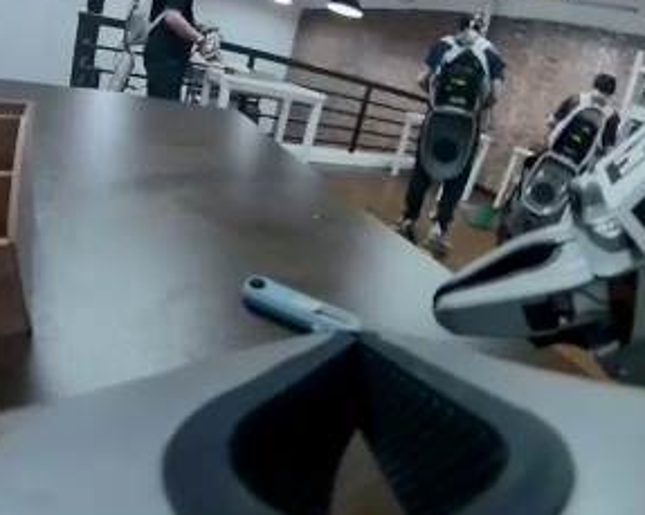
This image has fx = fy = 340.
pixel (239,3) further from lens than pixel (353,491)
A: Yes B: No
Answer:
A: Yes
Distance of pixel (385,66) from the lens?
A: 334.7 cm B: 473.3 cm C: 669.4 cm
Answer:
B: 473.3 cm
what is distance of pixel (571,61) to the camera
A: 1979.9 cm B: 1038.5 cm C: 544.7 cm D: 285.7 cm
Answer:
D: 285.7 cm
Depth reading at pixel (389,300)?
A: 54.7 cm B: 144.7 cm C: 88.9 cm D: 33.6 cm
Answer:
D: 33.6 cm
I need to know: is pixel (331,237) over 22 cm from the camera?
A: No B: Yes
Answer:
B: Yes
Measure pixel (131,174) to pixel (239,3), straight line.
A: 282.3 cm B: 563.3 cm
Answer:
B: 563.3 cm
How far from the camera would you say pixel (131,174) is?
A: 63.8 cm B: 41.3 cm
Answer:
B: 41.3 cm
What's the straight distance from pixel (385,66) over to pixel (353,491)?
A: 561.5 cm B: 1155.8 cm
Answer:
A: 561.5 cm
